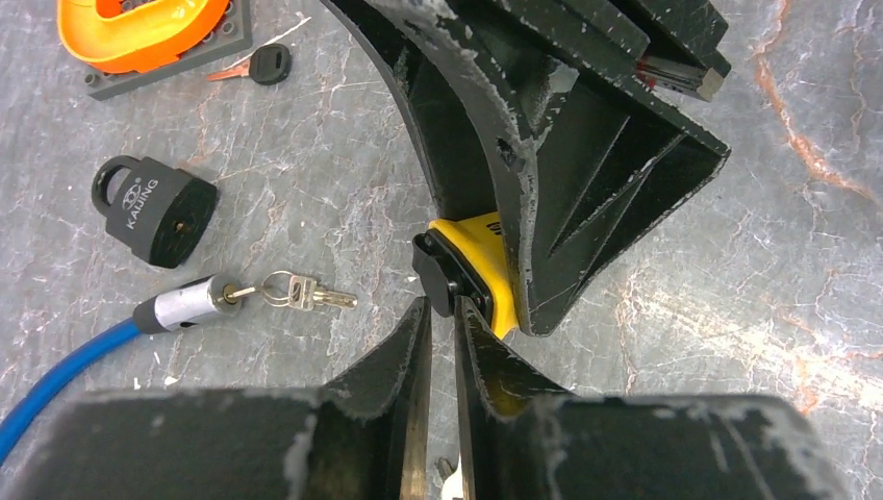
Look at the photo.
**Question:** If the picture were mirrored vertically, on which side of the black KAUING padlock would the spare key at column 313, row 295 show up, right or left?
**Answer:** Right.

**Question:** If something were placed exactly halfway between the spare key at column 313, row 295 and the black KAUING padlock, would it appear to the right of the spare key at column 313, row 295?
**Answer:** No.

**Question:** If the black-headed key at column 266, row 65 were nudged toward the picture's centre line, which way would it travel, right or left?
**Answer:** Right.

